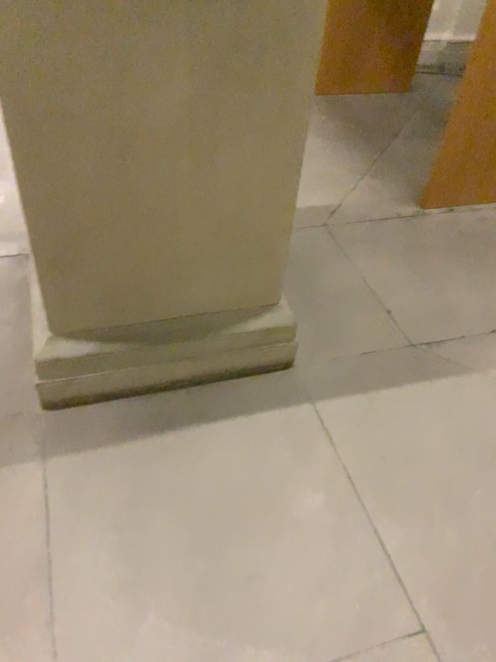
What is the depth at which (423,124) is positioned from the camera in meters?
3.71

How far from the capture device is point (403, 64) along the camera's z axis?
13.1 ft

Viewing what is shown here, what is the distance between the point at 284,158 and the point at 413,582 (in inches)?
45.0

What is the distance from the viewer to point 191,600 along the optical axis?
132 cm

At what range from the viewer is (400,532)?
1.50 metres

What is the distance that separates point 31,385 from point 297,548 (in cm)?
99

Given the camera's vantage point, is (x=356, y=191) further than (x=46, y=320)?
Yes

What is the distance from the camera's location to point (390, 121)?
3701 millimetres

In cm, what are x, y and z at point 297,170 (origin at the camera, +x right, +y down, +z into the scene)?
(14, -41, 148)

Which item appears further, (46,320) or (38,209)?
(46,320)

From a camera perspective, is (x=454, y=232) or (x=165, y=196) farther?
(x=454, y=232)

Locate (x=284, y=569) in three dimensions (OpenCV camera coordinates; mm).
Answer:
(94, 622, 1395)

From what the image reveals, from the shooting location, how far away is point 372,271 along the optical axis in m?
2.40

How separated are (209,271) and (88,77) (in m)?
0.63

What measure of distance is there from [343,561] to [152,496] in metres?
0.54

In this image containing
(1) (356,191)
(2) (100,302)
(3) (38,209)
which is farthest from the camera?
(1) (356,191)

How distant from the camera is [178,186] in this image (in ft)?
4.61

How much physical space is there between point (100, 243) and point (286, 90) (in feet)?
1.99

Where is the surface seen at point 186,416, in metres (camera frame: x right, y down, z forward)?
(-0.19, 0.29, 1.73)

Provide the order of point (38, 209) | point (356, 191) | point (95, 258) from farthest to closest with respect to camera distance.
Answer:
1. point (356, 191)
2. point (95, 258)
3. point (38, 209)

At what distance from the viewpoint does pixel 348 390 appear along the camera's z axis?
1875 millimetres

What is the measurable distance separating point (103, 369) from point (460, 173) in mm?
2042

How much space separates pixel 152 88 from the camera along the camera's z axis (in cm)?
122
